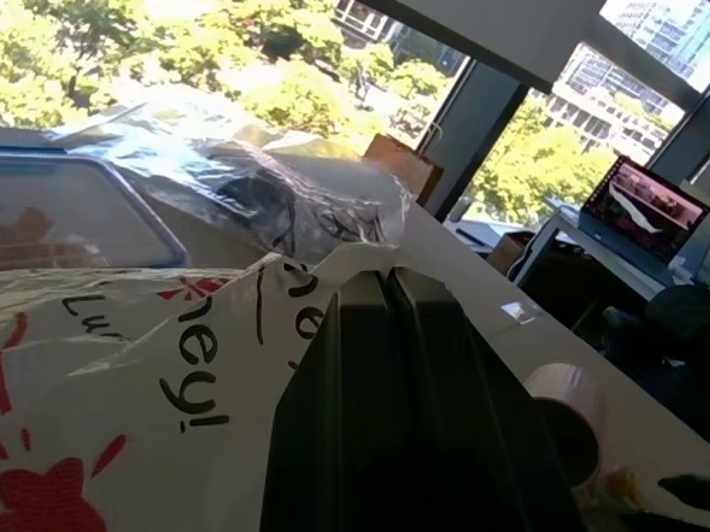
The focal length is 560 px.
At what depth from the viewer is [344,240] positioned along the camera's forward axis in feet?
1.979

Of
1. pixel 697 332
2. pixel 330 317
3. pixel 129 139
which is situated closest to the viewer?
pixel 330 317

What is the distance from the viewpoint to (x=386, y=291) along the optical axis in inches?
3.57

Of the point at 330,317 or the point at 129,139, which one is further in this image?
the point at 129,139

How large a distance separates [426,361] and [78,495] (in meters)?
0.067

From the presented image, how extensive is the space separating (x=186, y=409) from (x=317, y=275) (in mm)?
37

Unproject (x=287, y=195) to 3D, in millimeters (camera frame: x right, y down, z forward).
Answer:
(-73, -76, 597)

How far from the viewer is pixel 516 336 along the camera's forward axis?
0.701m

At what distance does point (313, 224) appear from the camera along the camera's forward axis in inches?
23.07

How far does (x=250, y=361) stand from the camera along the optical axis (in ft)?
0.346

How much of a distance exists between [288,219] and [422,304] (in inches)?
19.87

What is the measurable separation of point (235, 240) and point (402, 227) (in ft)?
0.884

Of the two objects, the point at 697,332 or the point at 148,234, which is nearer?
the point at 148,234

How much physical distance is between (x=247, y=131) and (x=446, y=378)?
2.278 feet

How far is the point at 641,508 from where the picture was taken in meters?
0.478

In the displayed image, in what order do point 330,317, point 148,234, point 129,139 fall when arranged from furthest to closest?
point 129,139 > point 148,234 > point 330,317

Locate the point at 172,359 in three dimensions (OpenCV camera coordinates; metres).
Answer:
(-0.035, 0.018, 0.104)

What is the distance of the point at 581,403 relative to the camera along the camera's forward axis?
1.479 feet

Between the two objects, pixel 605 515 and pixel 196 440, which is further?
pixel 605 515

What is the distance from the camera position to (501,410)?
0.215 feet

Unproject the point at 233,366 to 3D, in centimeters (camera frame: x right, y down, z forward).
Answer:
(-2.3, 1.9, 10.5)

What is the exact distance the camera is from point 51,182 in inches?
15.71

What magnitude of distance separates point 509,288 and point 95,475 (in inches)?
30.08
